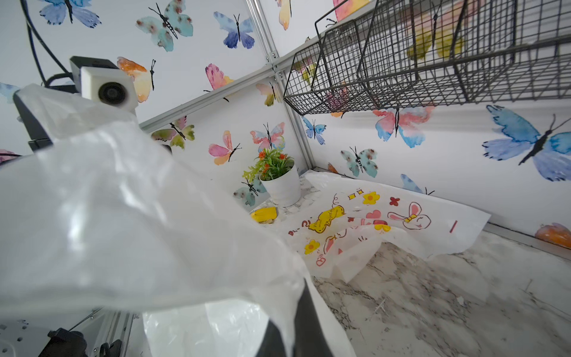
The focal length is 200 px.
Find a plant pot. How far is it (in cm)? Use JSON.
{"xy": [284, 189], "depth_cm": 63.3}
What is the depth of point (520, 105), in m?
0.288
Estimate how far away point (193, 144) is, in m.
0.677
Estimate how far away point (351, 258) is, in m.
0.359
